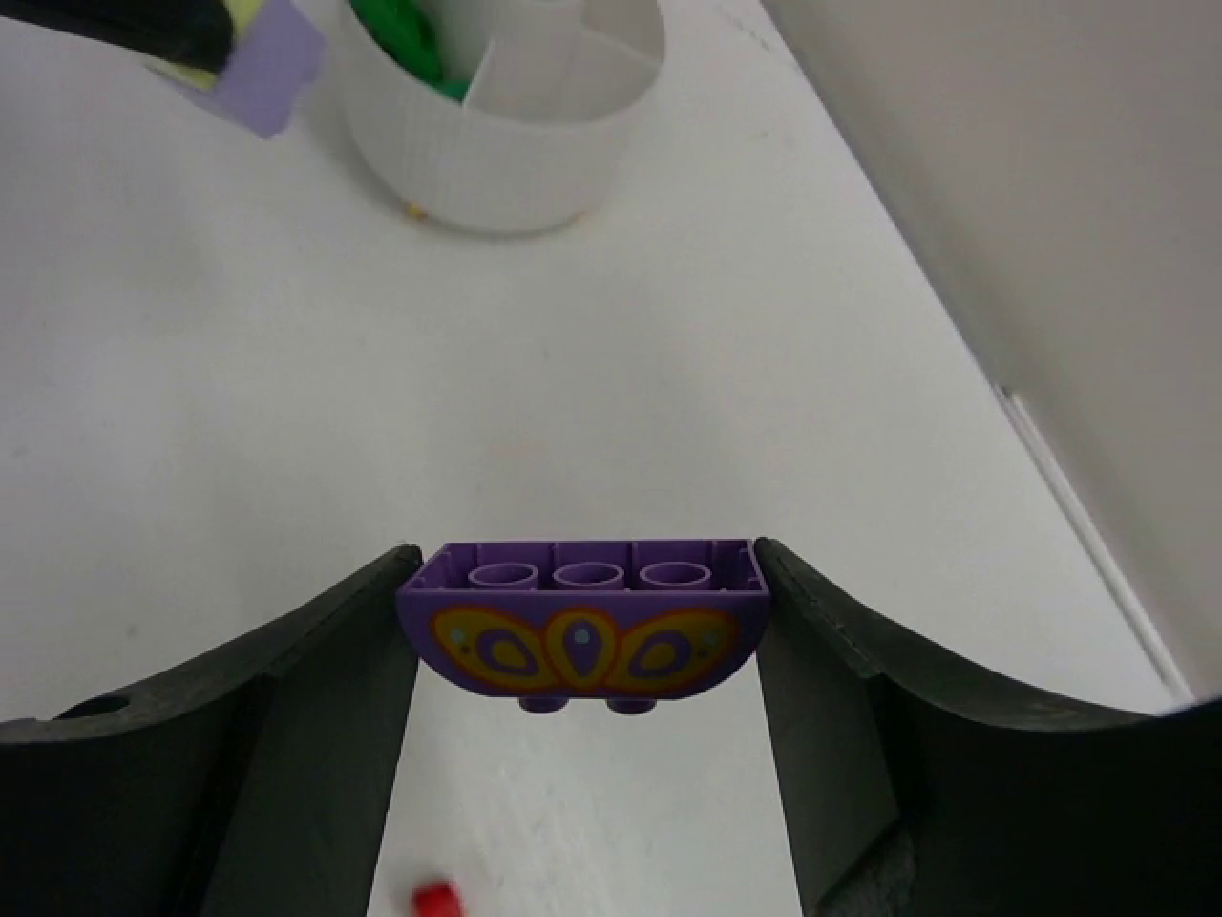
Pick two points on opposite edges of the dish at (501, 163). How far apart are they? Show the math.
Actual size ≈ 13.6 cm
Opposite edges: (346, 117), (638, 117)
Size in the image = 638 - 346 = 292 px
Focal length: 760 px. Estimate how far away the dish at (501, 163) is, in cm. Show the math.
Distance from the camera = focal length * actual size / size in the image = 760 * 13.6 / 292 = 35.4 cm
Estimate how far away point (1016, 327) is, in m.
0.495
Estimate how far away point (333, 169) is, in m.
0.382
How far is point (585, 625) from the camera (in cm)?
12.5
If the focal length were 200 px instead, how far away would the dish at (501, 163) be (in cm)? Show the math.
Distance from the camera = focal length * actual size / size in the image = 200 * 13.6 / 292 = 9.3 cm
